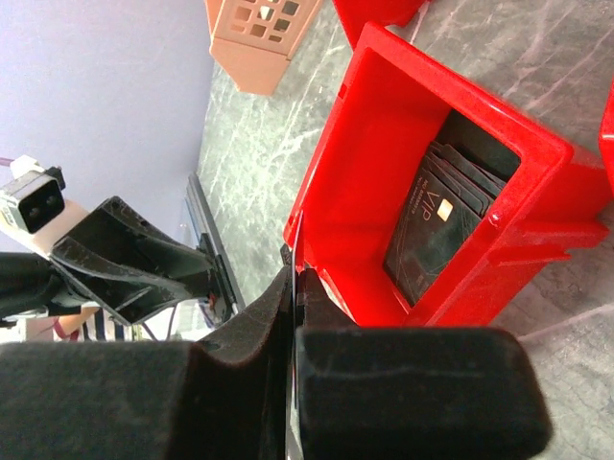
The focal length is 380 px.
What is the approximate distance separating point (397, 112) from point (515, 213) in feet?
0.367

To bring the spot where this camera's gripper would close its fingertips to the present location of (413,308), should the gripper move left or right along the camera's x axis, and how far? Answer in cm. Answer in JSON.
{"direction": "right", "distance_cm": 4.4}

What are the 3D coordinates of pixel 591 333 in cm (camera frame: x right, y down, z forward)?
(12.3, 4.8, 16.6)

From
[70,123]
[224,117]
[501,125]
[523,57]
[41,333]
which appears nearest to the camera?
[501,125]

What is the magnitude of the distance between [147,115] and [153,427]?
80.4cm

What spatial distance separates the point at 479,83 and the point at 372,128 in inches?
2.68

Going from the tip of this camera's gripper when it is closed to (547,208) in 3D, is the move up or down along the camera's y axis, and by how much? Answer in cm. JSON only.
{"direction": "up", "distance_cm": 2.3}

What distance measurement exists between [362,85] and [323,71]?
0.616 feet

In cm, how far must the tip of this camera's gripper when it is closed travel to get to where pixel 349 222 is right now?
11.3

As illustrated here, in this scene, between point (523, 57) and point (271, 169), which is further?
point (271, 169)

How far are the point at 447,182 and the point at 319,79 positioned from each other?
0.677 ft

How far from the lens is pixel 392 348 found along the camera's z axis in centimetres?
3.3

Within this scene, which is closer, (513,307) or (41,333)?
(513,307)

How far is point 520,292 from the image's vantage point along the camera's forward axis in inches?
7.64

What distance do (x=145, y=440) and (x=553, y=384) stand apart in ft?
0.677

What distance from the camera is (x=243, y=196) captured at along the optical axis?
556 mm

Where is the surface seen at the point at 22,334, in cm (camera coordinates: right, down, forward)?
(-79.3, 29.3, 101.4)

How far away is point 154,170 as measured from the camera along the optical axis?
0.808 meters

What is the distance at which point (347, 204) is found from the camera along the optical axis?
9.65 inches

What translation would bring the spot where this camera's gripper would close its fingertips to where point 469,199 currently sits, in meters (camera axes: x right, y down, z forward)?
(0.086, -0.031, 0.051)

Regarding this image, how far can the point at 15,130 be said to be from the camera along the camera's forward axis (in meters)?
0.657

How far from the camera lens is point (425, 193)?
229 millimetres

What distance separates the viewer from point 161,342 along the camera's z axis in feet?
0.112

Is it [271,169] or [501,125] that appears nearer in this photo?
[501,125]

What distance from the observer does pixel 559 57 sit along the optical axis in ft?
0.583

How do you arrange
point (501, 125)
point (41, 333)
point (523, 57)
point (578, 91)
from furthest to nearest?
1. point (41, 333)
2. point (523, 57)
3. point (578, 91)
4. point (501, 125)

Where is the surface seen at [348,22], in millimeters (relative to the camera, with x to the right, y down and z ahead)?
(22, -133, 243)
